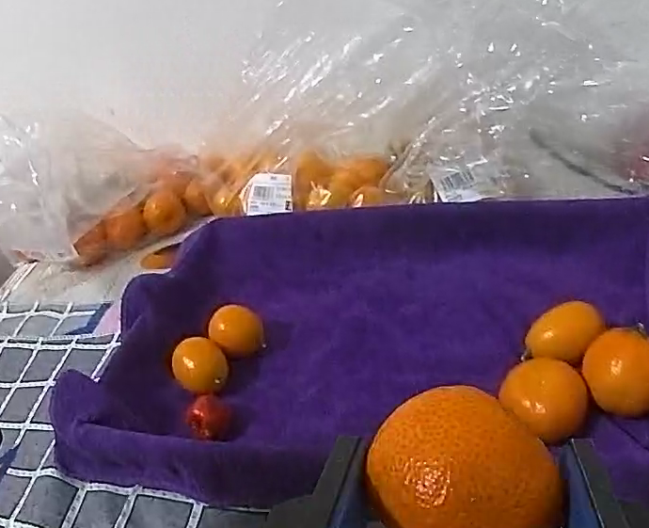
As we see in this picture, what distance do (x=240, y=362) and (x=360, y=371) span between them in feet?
0.25

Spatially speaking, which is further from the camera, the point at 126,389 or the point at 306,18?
the point at 306,18

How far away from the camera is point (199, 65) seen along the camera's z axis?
0.54 m

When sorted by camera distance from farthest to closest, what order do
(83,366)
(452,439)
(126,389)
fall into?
(83,366), (126,389), (452,439)

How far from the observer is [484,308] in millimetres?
333

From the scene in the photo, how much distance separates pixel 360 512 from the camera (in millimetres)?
103

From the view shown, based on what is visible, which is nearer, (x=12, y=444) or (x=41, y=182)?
(x=12, y=444)

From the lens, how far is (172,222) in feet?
1.73

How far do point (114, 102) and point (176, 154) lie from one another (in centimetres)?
11.0

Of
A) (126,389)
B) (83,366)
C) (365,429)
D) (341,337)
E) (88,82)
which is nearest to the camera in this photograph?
(365,429)

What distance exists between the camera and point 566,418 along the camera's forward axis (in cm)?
23.1

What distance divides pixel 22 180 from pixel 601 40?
420 millimetres

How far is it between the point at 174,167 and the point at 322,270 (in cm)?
23.1

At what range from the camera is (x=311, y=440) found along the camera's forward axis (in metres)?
0.28

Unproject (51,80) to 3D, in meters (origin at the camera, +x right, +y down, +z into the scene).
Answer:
(-0.322, -0.207, 0.589)

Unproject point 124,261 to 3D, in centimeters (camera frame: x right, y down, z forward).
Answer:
(-18.3, -0.5, 50.7)

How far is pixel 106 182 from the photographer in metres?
0.46

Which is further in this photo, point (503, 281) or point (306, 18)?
point (306, 18)

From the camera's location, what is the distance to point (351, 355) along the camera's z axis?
33.1 centimetres

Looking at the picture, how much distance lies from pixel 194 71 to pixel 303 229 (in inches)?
9.47

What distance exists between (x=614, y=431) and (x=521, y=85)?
22.9 centimetres

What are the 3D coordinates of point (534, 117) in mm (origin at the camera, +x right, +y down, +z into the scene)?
(132, -97, 351)

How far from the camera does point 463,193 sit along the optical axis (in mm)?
399
